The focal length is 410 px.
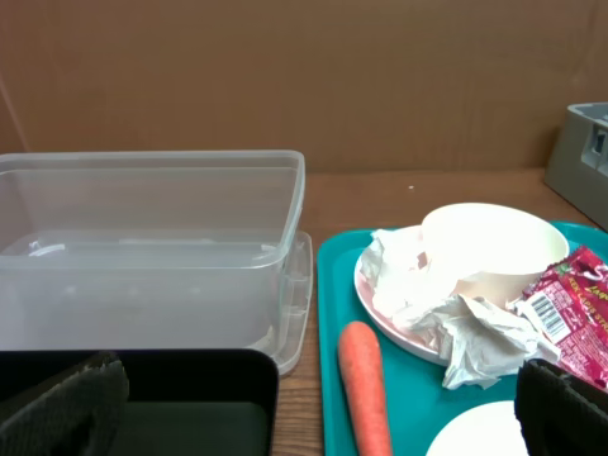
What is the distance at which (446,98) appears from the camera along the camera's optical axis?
557 millimetres

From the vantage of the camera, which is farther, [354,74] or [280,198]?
[354,74]

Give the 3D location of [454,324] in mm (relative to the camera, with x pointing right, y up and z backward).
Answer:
(100, -64, -267)

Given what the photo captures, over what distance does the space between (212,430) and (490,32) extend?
0.544m

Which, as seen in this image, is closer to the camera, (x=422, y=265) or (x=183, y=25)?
(x=422, y=265)

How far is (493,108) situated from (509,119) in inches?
1.23

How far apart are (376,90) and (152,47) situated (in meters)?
0.300

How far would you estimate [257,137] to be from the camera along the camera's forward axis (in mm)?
594

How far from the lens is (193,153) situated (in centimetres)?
41.5

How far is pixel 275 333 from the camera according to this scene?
0.320 m

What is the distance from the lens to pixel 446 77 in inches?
21.40

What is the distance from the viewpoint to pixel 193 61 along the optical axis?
1.795 ft

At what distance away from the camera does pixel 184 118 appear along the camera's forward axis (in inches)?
23.05

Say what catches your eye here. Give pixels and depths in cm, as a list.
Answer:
- brown cardboard wall (295, 76): 55.1 cm
- carrot (362, 388): 25.9 cm

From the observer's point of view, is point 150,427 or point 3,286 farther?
point 3,286

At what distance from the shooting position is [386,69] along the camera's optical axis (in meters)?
0.542

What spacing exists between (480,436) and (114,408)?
0.200 metres

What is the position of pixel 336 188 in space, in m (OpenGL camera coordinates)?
(0.046, 0.056, -0.573)
